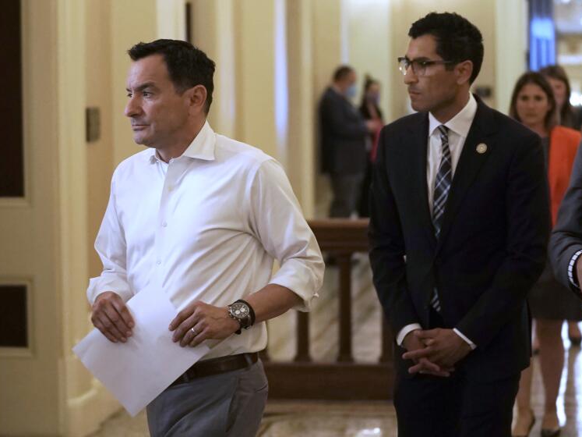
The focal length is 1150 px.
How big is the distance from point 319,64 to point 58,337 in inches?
345

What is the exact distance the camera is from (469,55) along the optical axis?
10.8ft

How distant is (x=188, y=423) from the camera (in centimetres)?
274

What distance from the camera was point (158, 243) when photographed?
2766mm

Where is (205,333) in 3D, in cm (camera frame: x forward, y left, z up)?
(259, 19, -26)

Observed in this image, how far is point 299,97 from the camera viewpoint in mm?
11509

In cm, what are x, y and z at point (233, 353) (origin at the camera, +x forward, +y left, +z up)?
(275, 14, -32)

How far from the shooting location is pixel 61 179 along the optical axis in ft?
17.6

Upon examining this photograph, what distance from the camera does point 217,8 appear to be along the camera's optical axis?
7.56m

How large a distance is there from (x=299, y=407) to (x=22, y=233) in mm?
1729

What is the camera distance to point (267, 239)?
2.79 m

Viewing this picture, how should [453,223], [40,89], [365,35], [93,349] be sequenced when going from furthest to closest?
[365,35]
[40,89]
[453,223]
[93,349]

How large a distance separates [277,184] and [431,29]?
2.65 feet

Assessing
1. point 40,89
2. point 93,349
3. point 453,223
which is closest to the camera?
point 93,349

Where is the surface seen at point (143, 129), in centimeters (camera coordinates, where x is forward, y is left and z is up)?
(275, 35, 21)

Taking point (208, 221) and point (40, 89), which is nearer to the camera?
point (208, 221)

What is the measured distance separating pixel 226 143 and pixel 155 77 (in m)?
0.25

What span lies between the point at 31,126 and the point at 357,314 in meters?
4.80

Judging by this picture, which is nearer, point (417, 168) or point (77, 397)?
point (417, 168)

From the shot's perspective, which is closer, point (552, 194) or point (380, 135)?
point (380, 135)

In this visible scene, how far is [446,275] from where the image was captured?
10.6 ft

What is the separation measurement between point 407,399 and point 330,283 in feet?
27.4

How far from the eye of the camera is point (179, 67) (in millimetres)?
2756
